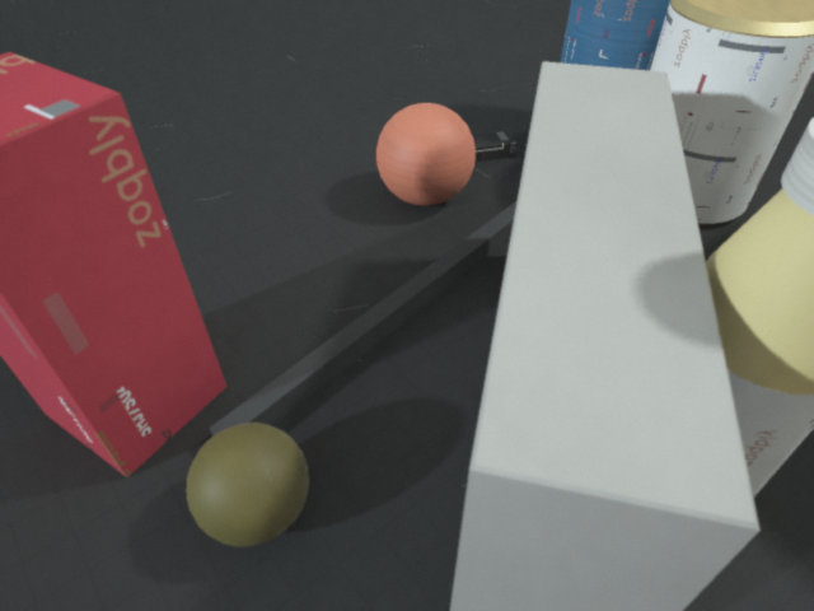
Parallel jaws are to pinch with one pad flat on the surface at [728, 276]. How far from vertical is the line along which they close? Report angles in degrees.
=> 72°
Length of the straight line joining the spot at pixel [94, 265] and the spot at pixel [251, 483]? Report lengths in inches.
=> 3.2 inches
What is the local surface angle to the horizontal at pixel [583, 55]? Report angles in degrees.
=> 90°
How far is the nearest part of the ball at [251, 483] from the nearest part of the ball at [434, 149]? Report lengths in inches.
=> 6.4 inches
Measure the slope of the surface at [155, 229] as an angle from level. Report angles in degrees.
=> 90°
